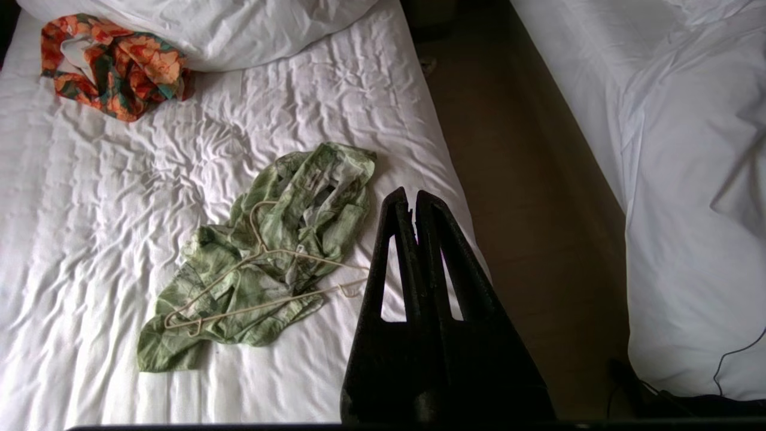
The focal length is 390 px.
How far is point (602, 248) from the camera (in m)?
1.443
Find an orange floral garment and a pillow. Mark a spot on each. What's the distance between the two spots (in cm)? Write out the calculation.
Orange floral garment: at (142, 76), depth ≈ 96.3 cm
Pillow: at (232, 35), depth ≈ 99.0 cm
Gap across the image ≈ 24.9 cm
Depth gap = 99.0 − 96.3 = 2.7 cm
Straight-line distance = √(gap across the image² + depth gap²) = √(24.9² + 2.7²) = 25.0 cm
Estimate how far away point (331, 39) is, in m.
1.107
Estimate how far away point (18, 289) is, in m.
0.802
